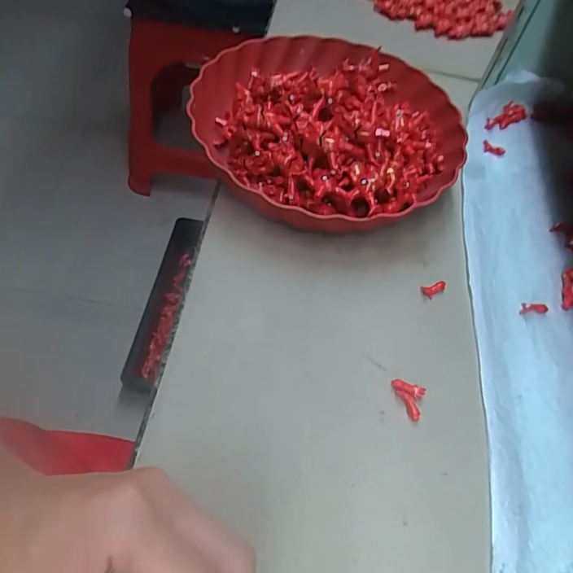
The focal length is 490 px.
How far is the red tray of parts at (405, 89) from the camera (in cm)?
44.2
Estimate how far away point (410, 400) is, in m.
0.34
